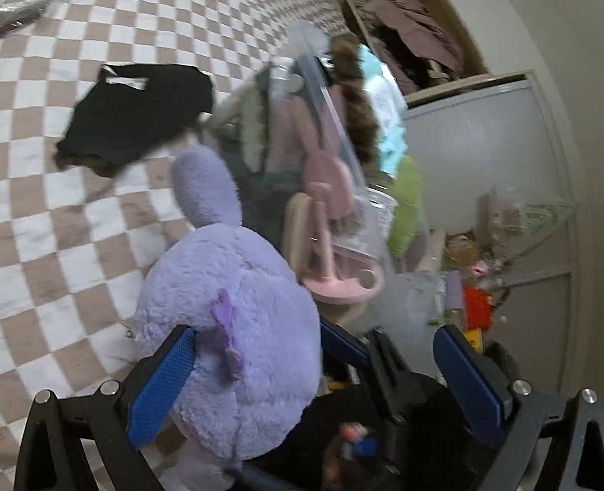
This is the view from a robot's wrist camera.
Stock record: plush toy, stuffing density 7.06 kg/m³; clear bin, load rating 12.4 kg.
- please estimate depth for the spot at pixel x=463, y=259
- 37.3 inches.
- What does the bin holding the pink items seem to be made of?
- It seems to be made of clear plastic.
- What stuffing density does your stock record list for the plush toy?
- The record lists a stuffing density of 7.06 kg/m³ for the plush toy.
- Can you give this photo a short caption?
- A gripper reaches around a fluffy purple plush toy beside a checked cloth and a clear bin of assorted items.
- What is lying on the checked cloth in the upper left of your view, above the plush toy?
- A crumpled black piece of clothing
